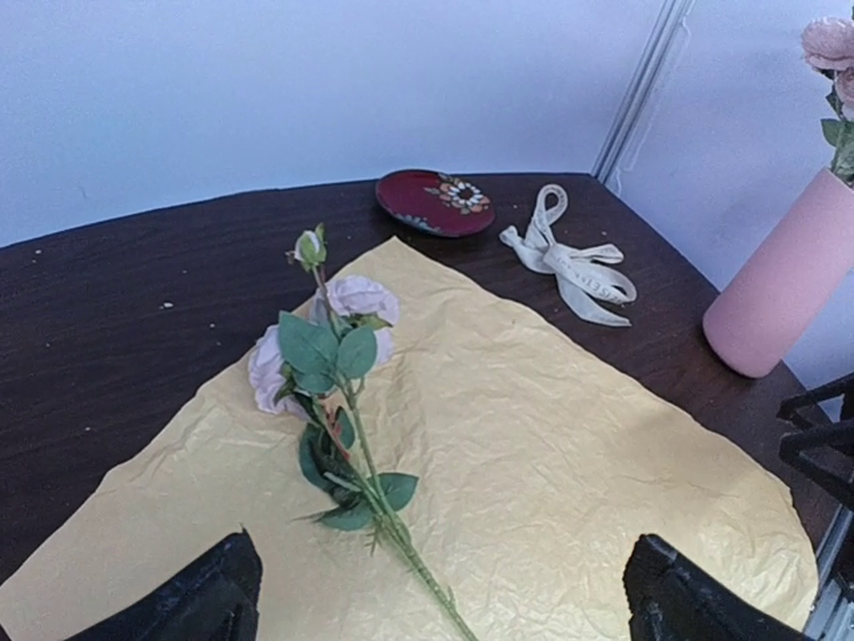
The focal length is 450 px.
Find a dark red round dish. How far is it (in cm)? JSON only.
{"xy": [437, 203], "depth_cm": 57.3}
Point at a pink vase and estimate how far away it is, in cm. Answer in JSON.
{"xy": [787, 281], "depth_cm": 40.0}
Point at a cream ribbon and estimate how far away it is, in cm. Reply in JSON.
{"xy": [585, 281], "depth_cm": 49.3}
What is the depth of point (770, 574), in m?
0.278
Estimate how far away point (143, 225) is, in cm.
43.6
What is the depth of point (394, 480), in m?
0.309
